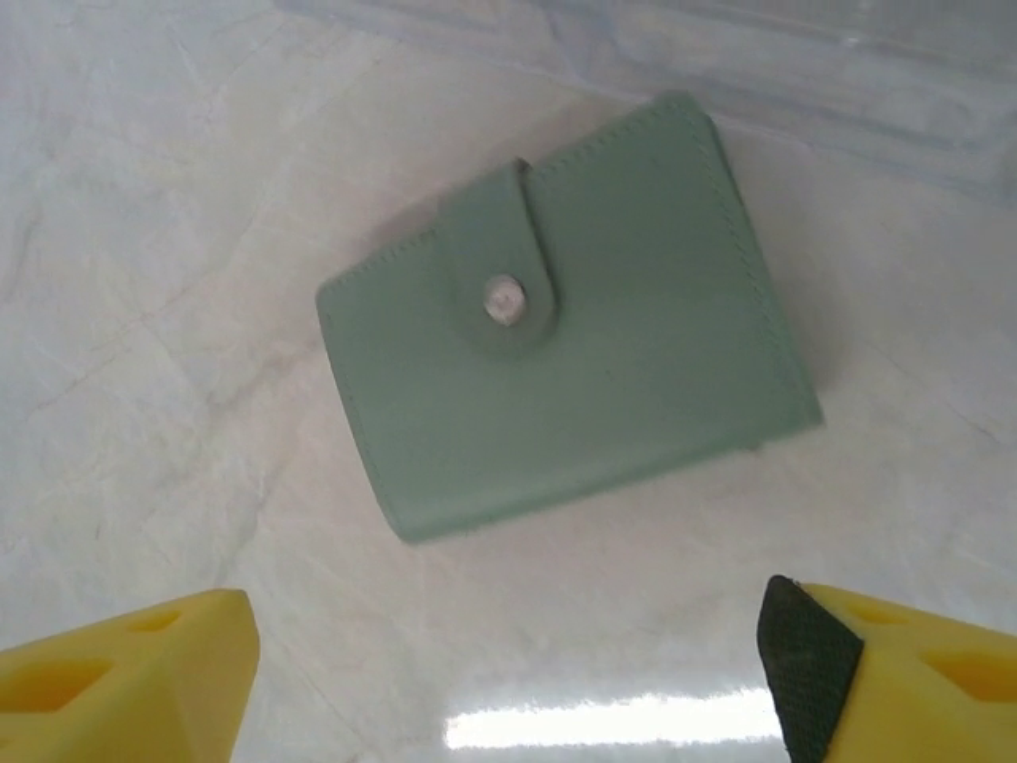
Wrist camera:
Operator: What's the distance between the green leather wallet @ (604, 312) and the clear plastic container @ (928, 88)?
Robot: approximately 3.1 inches
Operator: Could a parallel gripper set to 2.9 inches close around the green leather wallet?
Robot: no
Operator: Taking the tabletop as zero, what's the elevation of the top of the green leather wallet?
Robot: approximately 1.0 inches
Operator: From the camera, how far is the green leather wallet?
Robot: approximately 5.3 inches
